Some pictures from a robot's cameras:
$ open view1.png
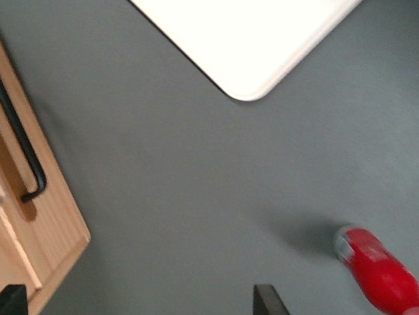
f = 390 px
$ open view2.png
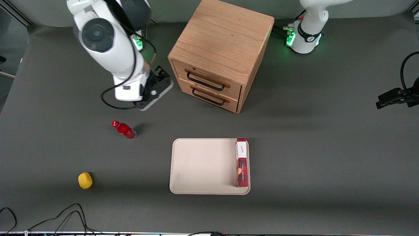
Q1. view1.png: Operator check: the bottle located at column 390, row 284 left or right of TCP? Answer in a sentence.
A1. To bring the tool in line with the bottle located at column 390, row 284, nudge it right.

